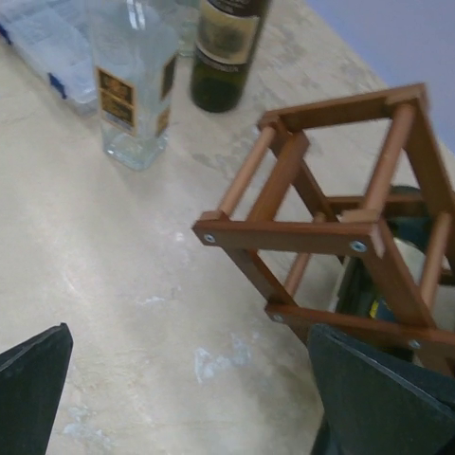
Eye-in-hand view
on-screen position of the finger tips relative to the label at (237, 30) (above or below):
below
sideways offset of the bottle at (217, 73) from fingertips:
right by 3cm
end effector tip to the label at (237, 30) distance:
38cm
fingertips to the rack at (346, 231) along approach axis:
7cm
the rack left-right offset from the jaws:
right by 8cm
